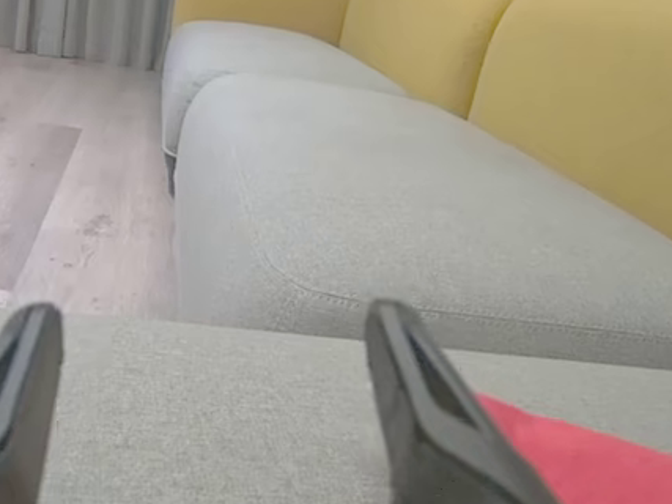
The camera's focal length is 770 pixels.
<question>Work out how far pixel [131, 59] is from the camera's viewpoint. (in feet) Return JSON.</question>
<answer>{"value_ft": 11.6}</answer>
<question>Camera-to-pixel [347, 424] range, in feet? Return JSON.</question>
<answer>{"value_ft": 1.2}</answer>
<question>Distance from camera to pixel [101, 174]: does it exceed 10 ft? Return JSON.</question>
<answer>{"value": false}</answer>
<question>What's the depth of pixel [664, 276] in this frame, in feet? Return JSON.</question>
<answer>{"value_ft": 2.6}</answer>
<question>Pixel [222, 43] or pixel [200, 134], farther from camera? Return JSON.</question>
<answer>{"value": "pixel [222, 43]"}</answer>
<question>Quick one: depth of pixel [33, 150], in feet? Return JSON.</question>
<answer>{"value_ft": 6.4}</answer>
